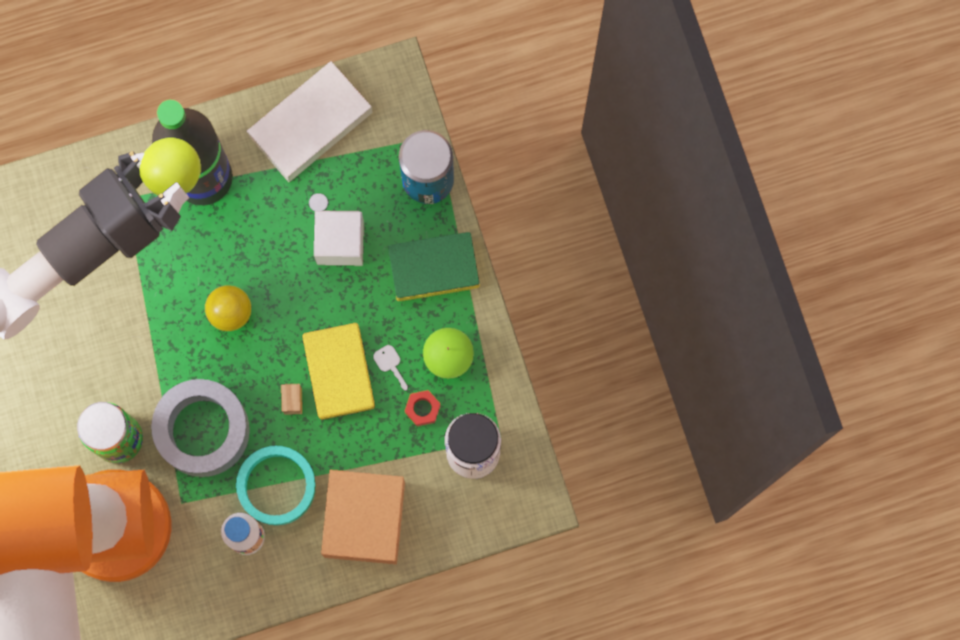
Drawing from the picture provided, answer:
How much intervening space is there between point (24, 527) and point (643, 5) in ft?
3.432

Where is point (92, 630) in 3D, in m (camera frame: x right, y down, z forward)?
(-0.475, 0.380, 2.683)

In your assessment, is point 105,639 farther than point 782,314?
Yes

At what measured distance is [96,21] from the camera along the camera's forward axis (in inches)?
144.54

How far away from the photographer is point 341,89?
2775mm

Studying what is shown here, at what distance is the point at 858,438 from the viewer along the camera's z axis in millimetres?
3547

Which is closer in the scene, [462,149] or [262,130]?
[262,130]

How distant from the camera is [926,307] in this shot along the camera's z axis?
11.765 feet

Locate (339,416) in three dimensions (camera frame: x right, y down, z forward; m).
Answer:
(-0.175, 0.120, 2.729)

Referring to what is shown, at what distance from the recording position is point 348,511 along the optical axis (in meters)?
2.647

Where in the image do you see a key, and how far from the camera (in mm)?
[389, 362], 2739 mm

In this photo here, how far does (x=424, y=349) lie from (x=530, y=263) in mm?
913

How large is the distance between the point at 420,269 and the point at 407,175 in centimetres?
13.5

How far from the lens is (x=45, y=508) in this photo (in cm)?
209.3

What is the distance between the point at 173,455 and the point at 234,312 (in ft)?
0.625

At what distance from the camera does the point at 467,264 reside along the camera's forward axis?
8.988ft

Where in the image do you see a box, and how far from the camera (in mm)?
(363,517), 2645 mm

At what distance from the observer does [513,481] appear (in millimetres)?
2717

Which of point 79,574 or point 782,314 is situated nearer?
point 782,314
